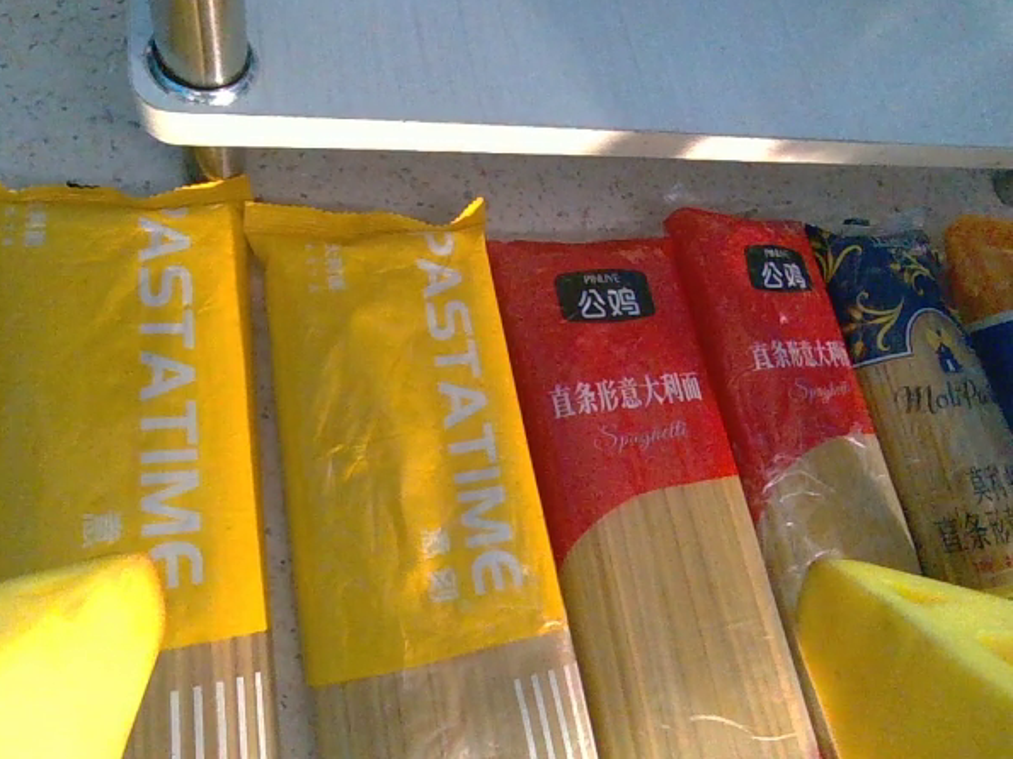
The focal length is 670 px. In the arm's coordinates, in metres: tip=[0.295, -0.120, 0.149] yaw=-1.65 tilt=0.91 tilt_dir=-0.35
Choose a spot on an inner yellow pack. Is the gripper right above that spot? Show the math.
Inner yellow pack: at (424, 564)
Going straight down, the gripper lands at: (349, 604)
Error right in the picture ≈ 0.021 m
Error up in the picture ≈ 0.012 m
Picture right, in the arm's axes = (cos(yaw), sin(yaw)) = (cos(-1.65), sin(-1.65)) = (-0.079, -0.997)
Picture up, in the arm's axes = (-sin(yaw), cos(yaw)) = (0.997, -0.079)
Move = error right * picture right + error up * picture up = 0.021 * (-0.079, -0.997) + 0.012 * (0.997, -0.079) = (0.010, -0.022) m
Goal = tip + move = (0.295, -0.120) + (0.010, -0.022) = (0.305, -0.142) m
Length of the move = sqrt(0.010^2 + (-0.022)^2) = 0.024 m
Lined up (within 0.02 m)? 0.024 >= 0.02, so no
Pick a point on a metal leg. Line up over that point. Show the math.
Metal leg: at (201, 53)
Going straight down, the gripper lands at: (349, 604)
Error right in the picture ≈ -0.060 m
Error up in the picture ≈ 0.138 m
Picture right, in the arm's axes = (cos(yaw), sin(yaw)) = (cos(-1.65), sin(-1.65)) = (-0.079, -0.997)
Picture up, in the arm's axes = (-sin(yaw), cos(yaw)) = (0.997, -0.079)
Move = error right * picture right + error up * picture up = -0.060 * (-0.079, -0.997) + 0.138 * (0.997, -0.079) = (0.142, 0.049) m
Goal = tip + move = (0.295, -0.120) + (0.142, 0.049) = (0.437, -0.071) m
Length of the move = sqrt(0.142^2 + 0.049^2) = 0.150 m
Lined up to begin with (within 0.02 m)? 0.150 >= 0.02, so no
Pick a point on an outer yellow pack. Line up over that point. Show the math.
Outer yellow pack: at (103, 419)
Going straight down, the gripper lands at: (349, 604)
Error right in the picture ≈ -0.075 m
Error up in the picture ≈ 0.048 m
Picture right, in the arm's axes = (cos(yaw), sin(yaw)) = (cos(-1.65), sin(-1.65)) = (-0.079, -0.997)
Picture up, in the arm's axes = (-sin(yaw), cos(yaw)) = (0.997, -0.079)
Move = error right * picture right + error up * picture up = -0.075 * (-0.079, -0.997) + 0.048 * (0.997, -0.079) = (0.054, 0.071) m
Goal = tip + move = (0.295, -0.120) + (0.054, 0.071) = (0.349, -0.049) m
Length of the move = sqrt(0.054^2 + 0.071^2) = 0.089 m
Lined up to begin with (within 0.02 m)? 0.089 >= 0.02, so no
